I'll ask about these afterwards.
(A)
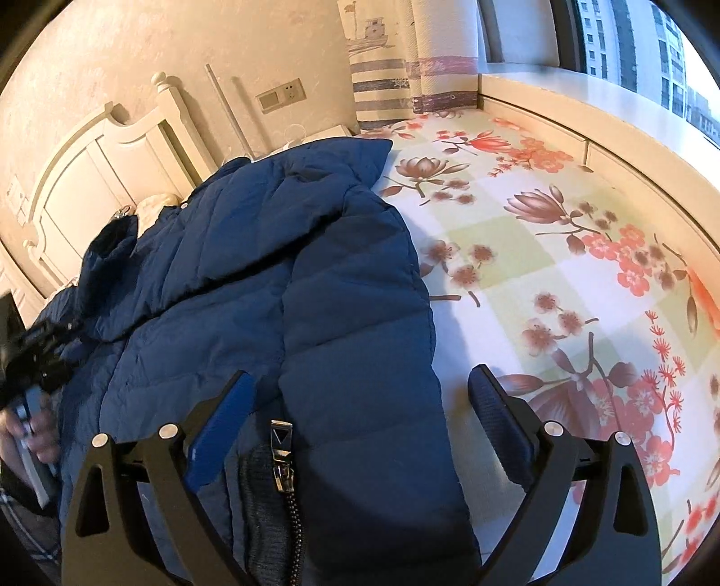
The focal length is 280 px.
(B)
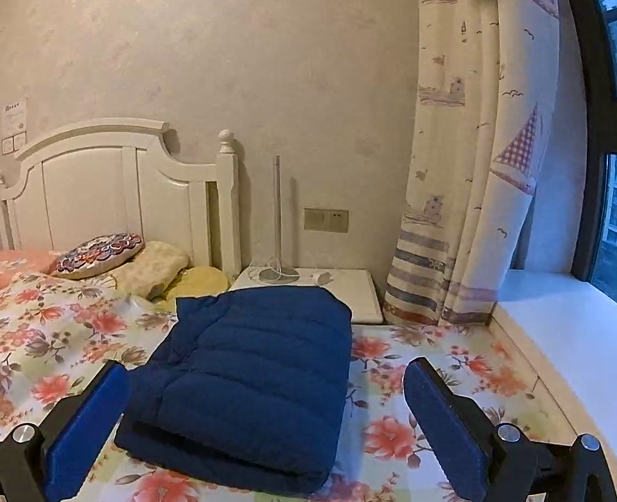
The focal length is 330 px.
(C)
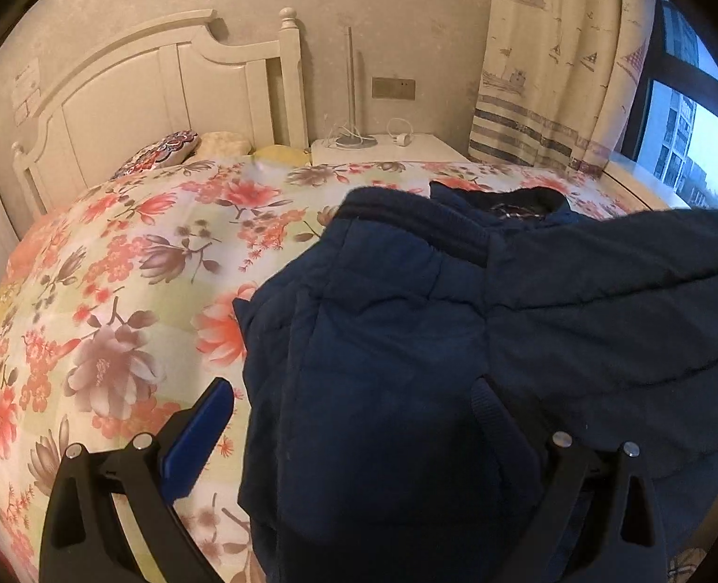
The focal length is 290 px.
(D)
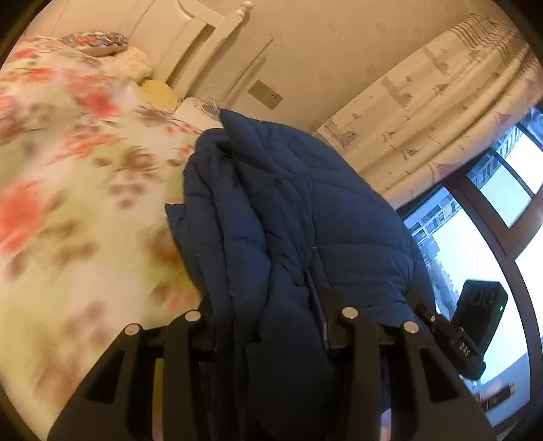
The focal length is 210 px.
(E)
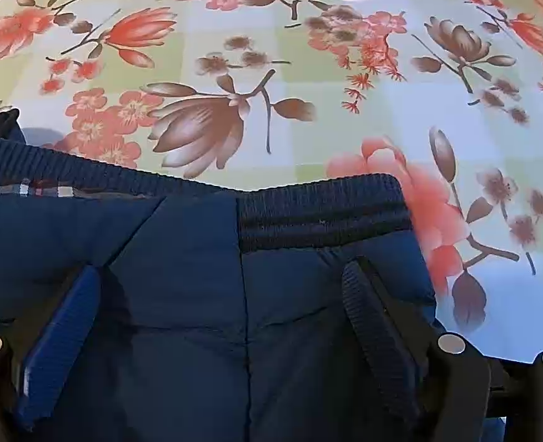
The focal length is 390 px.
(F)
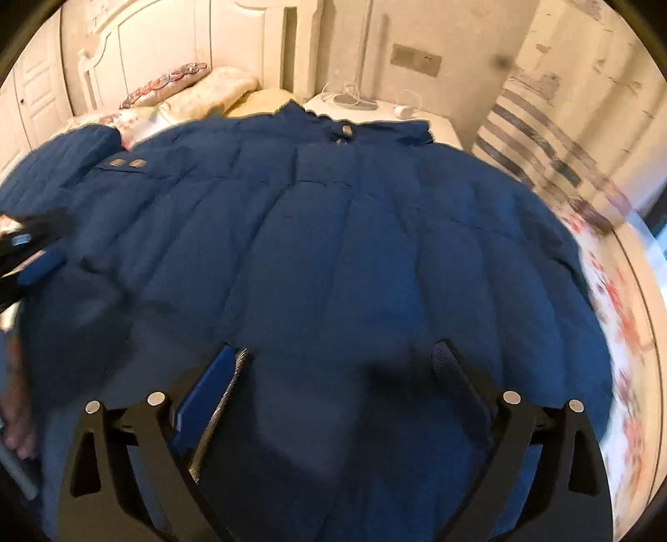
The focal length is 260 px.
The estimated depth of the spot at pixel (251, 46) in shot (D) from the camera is 0.737 m.
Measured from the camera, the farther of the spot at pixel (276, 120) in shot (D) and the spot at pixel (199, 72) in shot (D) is the spot at pixel (276, 120) in shot (D).
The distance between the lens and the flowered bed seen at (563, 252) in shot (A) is 0.139 m.
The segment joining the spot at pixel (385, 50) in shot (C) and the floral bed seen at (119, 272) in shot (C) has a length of 1.117 m.
